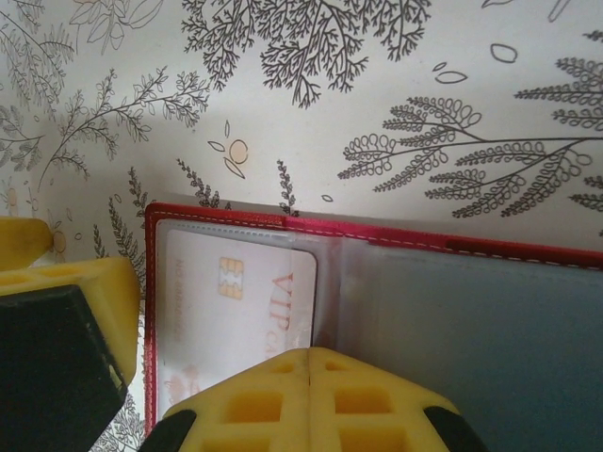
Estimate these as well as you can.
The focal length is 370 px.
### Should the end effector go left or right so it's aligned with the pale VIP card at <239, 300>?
It's left for the pale VIP card at <239, 300>.

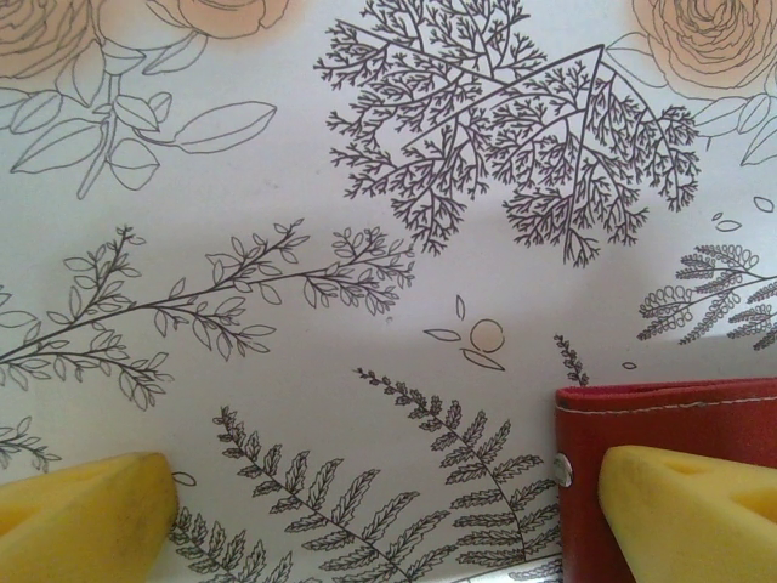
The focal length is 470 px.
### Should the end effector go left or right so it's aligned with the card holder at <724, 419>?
It's right for the card holder at <724, 419>.

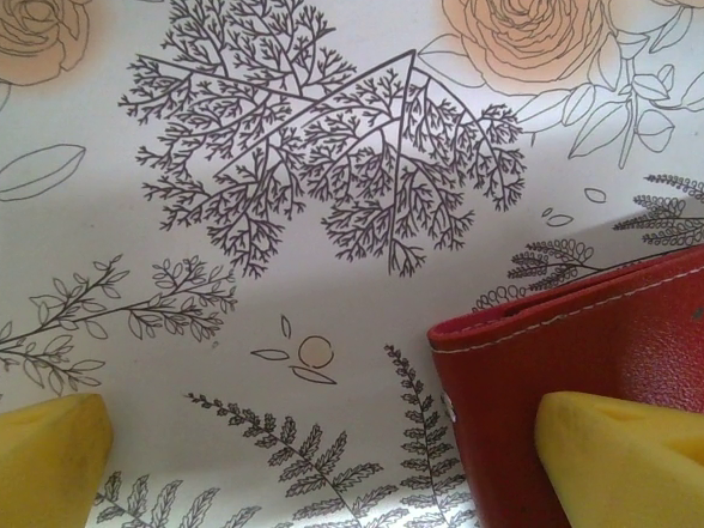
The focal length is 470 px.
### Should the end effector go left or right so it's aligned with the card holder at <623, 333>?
It's right for the card holder at <623, 333>.

